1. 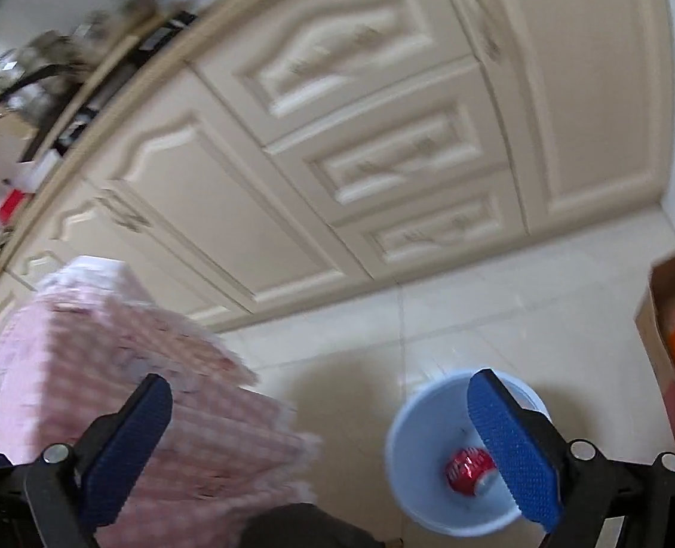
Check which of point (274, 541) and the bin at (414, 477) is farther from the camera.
the bin at (414, 477)
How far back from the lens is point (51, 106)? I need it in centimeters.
75.9 centimeters
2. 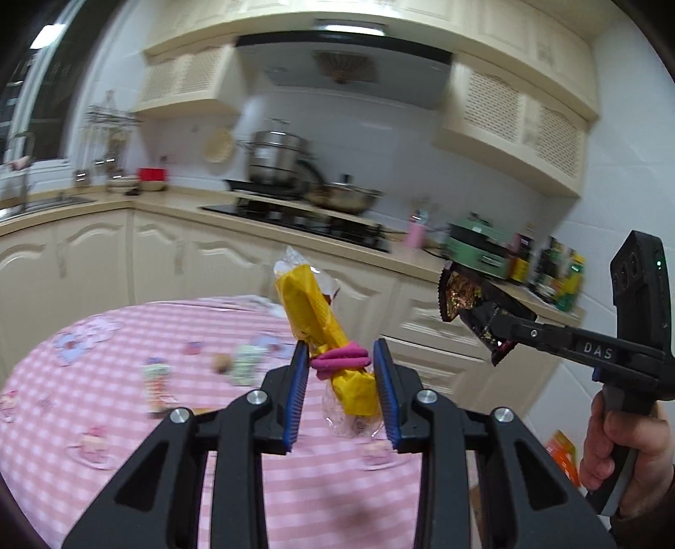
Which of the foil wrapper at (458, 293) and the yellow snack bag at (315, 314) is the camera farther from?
the foil wrapper
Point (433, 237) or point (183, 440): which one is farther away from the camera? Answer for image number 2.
point (433, 237)
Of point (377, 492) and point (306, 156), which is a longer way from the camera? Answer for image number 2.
point (306, 156)
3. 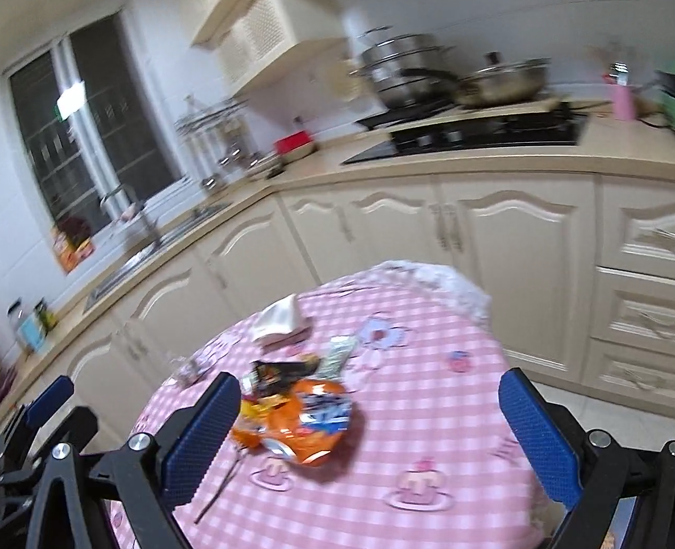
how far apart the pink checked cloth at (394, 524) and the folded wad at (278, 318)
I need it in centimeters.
32.4 centimeters
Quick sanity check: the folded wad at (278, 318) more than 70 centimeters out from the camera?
no
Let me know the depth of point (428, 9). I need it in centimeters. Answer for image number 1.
41.6 centimeters
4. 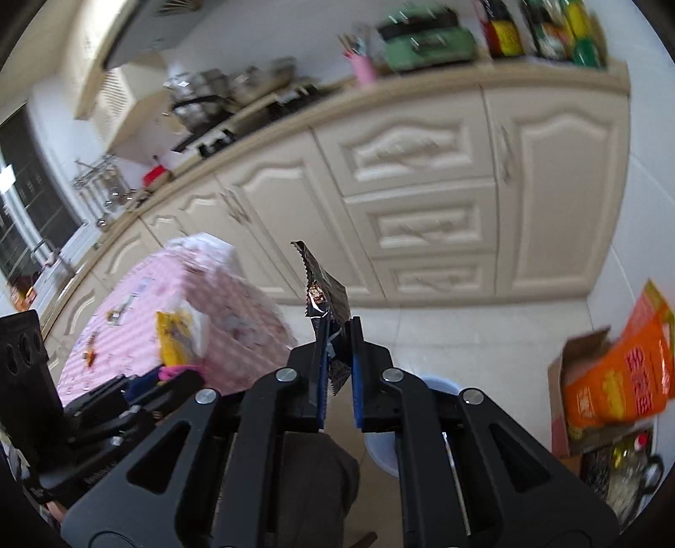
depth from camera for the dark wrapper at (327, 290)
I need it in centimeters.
13.3 centimeters
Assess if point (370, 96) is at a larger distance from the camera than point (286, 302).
no
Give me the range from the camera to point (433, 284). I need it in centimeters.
83.6 centimeters
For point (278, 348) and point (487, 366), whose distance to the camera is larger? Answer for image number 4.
point (487, 366)
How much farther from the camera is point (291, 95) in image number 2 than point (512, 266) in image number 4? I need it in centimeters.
49.3 centimeters
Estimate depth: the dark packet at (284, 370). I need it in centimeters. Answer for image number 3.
38.4 centimeters
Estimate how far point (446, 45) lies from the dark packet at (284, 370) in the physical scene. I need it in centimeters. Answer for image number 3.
125.8 centimeters
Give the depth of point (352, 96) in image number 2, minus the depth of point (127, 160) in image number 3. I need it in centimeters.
-33.6 centimeters
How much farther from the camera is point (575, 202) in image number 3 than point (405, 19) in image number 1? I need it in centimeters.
7.9 centimeters
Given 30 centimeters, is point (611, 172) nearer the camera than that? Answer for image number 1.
no
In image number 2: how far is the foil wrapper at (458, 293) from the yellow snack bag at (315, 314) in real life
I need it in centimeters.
13.8 centimeters
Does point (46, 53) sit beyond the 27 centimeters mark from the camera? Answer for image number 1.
yes
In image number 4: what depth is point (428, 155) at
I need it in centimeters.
53.4 centimeters
